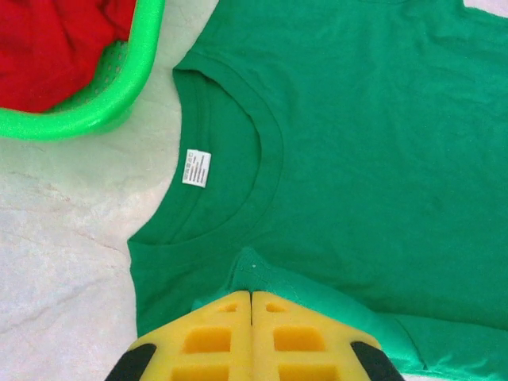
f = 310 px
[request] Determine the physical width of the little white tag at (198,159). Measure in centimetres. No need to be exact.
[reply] 2 cm
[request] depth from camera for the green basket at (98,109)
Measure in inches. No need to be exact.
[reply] 7 in
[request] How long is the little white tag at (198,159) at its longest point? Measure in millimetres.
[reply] 30 mm
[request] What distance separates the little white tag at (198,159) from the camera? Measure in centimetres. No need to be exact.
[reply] 27 cm
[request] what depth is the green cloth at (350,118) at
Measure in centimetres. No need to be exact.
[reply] 30 cm
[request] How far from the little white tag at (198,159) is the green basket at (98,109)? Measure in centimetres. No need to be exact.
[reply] 11 cm
